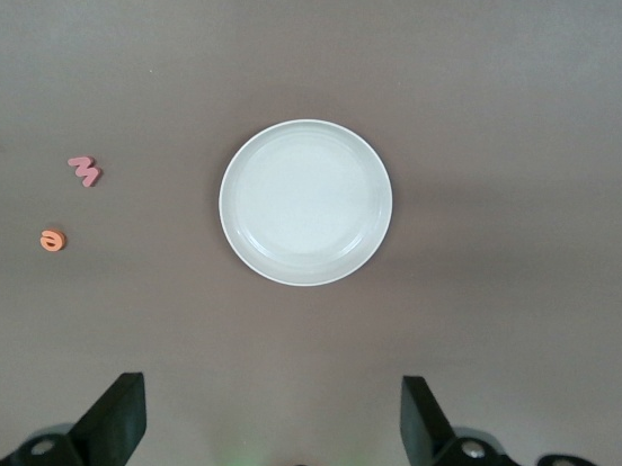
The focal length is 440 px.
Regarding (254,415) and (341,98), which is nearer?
(341,98)

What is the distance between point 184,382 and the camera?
597mm

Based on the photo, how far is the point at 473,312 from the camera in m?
0.585

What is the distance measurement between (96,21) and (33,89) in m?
0.102

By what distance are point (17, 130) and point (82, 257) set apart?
16.1 cm

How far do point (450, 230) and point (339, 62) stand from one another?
242 millimetres

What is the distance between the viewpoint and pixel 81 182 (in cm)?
50.0

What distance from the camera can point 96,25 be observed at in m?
0.447

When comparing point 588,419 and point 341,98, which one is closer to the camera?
point 341,98

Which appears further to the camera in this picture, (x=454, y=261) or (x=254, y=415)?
(x=254, y=415)

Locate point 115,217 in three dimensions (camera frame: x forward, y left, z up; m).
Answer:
(0.516, 0.234, 0.018)

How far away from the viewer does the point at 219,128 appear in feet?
1.606

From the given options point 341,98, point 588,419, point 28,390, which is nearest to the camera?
point 341,98

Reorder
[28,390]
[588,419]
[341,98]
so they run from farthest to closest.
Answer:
1. [588,419]
2. [28,390]
3. [341,98]

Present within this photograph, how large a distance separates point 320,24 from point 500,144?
0.250 meters

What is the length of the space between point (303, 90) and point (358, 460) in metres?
0.538

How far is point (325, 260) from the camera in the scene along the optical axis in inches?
21.30

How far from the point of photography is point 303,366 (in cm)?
59.9

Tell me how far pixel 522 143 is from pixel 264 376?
1.461 ft

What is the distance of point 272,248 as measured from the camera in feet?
1.749

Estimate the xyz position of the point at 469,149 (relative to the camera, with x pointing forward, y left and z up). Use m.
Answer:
(0.513, -0.186, 0.099)

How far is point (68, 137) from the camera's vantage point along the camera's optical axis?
48.3 cm

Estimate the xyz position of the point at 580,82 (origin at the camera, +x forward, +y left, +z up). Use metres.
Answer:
(0.495, -0.308, 0.172)
